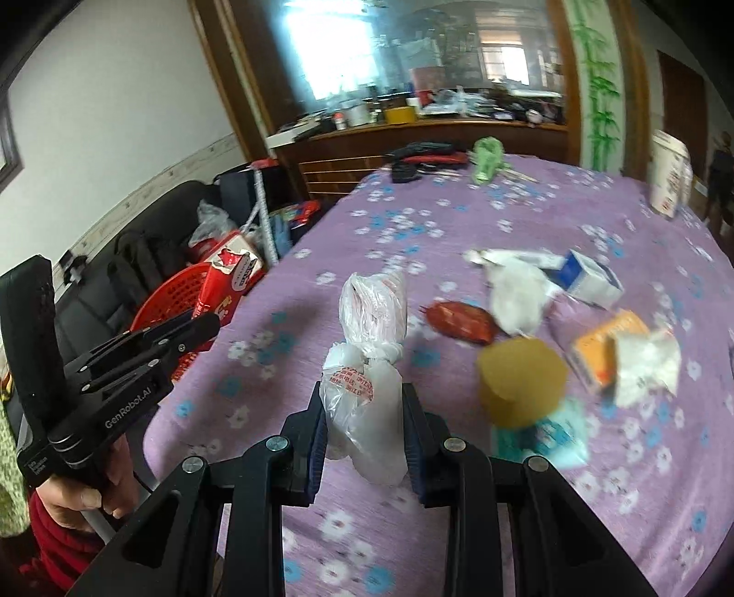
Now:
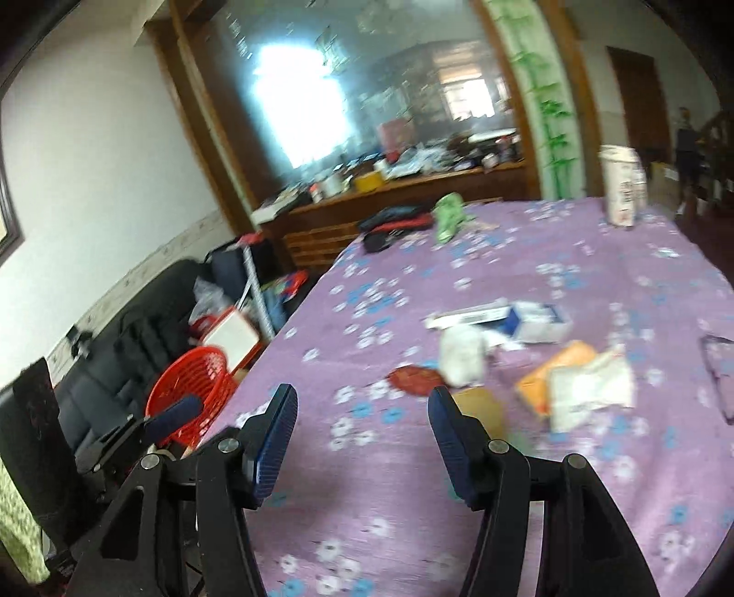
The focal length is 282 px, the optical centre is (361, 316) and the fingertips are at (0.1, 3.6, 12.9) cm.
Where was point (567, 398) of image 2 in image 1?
[634, 367]
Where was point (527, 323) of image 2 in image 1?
[589, 277]
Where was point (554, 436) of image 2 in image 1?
[606, 411]
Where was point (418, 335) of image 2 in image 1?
[456, 270]
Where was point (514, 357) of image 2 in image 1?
[571, 311]
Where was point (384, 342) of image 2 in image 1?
[416, 272]
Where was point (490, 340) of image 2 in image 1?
[549, 287]
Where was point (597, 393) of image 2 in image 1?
[660, 369]
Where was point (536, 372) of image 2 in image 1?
[594, 333]
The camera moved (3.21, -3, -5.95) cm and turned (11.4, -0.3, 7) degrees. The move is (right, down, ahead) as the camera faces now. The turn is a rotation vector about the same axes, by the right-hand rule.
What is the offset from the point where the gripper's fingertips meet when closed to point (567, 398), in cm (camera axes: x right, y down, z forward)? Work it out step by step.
Same point in image 1: (634, 367)
Lens distortion: too large to triangulate
Depth by eye ≈ 17.7 cm
Right of the camera ≈ 16.7 cm
Down from the camera ≈ 6.6 cm
From the fingertips = (right, down, depth) − fingertips = (16.7, 6.6, 17.7) − (0.1, 3.6, 12.9) = (16.6, 3.0, 4.8) cm
Between the fingers? no
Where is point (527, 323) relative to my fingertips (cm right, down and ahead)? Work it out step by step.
Same point in image 1: (589, 277)
Lens distortion: too large to triangulate
Depth by eye ≈ 26.5 cm
Right of the camera ≈ 17.8 cm
Down from the camera ≈ 0.8 cm
From the fingertips = (right, down, depth) − fingertips = (17.8, 0.8, 26.5) − (0.1, 3.6, 12.9) = (17.7, -2.8, 13.6) cm
Between the fingers? no
